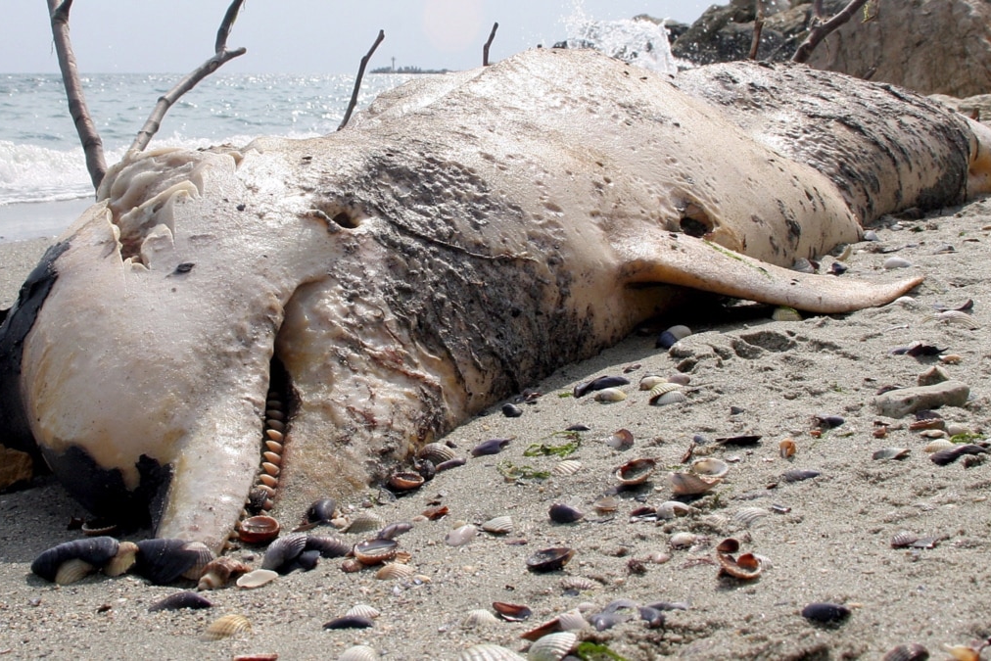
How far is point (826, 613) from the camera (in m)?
1.905
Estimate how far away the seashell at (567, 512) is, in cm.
276.6
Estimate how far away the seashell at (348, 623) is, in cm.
227.5
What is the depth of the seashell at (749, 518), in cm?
253.6
